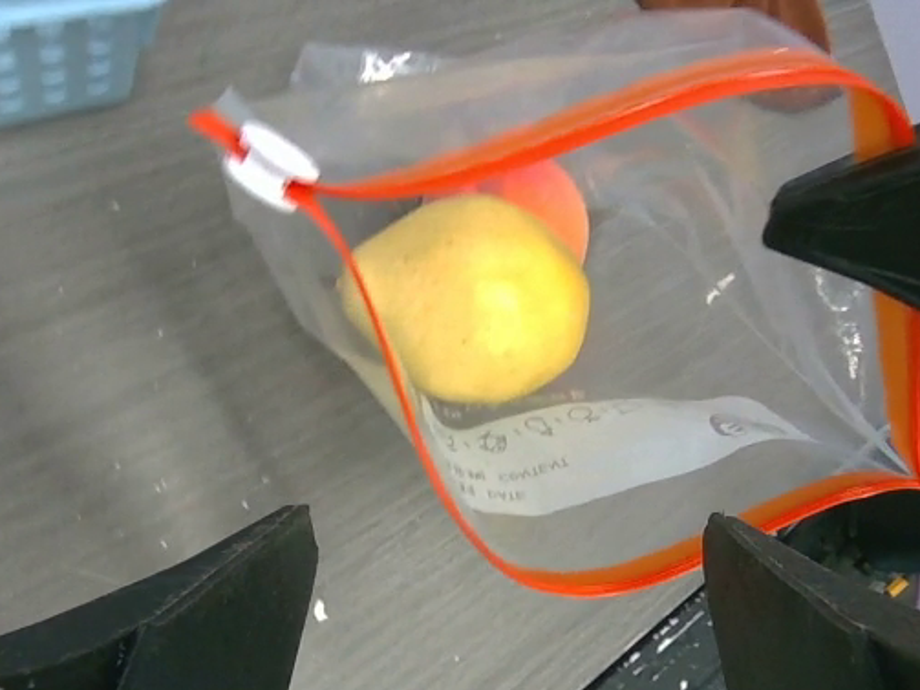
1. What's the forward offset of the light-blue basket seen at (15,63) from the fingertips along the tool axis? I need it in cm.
15.5
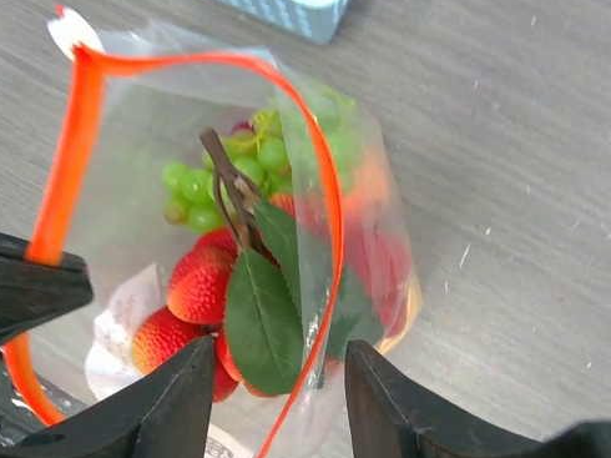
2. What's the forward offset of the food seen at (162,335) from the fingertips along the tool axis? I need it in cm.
5.1
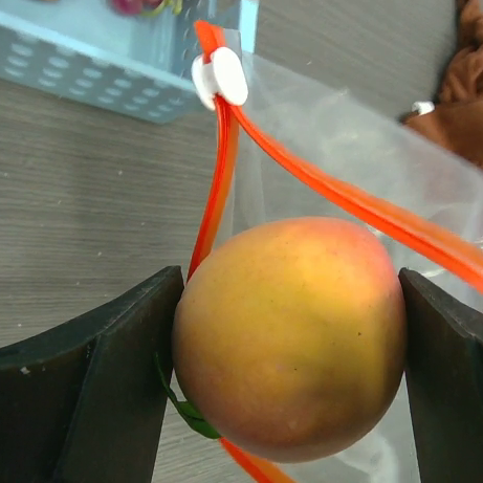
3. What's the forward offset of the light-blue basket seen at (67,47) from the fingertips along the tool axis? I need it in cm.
8.7
